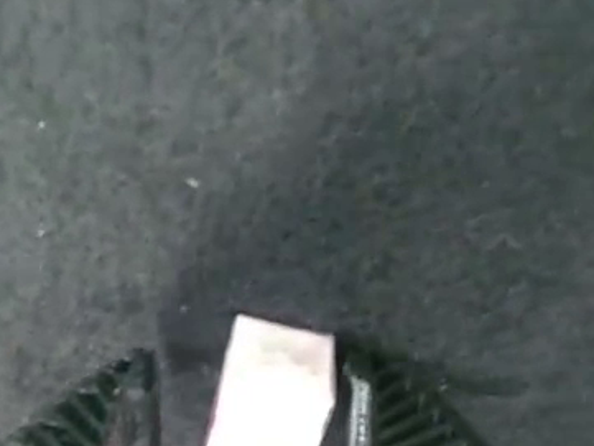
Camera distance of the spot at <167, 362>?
roughly 12.2 centimetres
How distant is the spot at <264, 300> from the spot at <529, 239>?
roughly 3.8 centimetres
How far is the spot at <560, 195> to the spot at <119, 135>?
roughly 5.9 centimetres
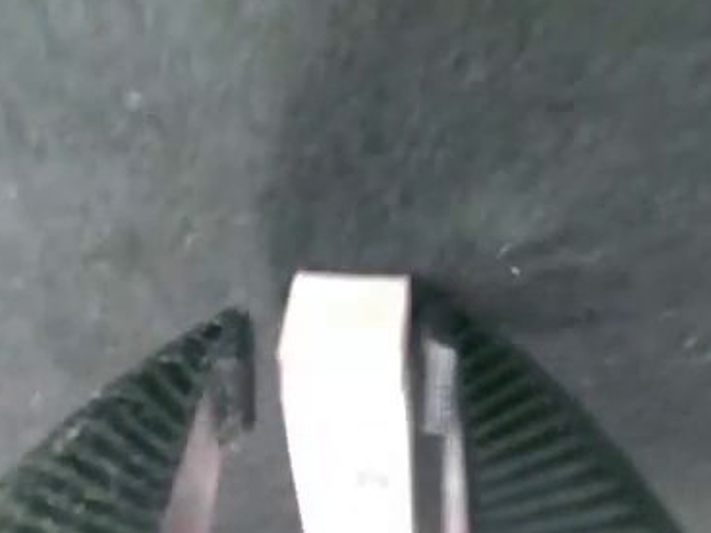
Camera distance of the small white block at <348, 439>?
roughly 12.3 centimetres
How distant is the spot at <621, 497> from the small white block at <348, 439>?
roughly 4.1 centimetres
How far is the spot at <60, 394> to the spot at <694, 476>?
roughly 10.3 centimetres
